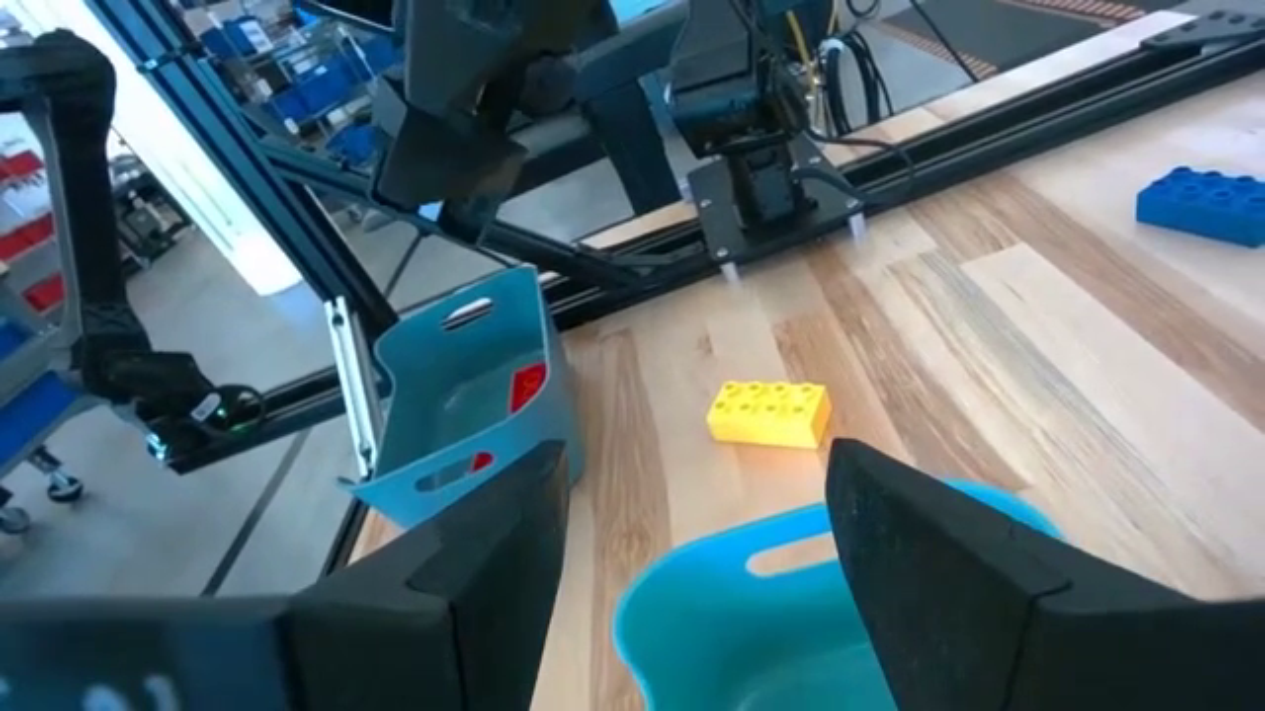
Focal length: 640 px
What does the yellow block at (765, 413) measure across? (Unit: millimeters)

35 mm.

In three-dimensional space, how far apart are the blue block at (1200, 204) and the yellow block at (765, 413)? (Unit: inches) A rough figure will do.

11 in.

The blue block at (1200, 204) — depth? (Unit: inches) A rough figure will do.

14 in.

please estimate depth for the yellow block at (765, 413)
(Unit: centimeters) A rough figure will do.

36 cm.

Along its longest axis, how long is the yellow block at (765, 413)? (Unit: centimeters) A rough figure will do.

7 cm.

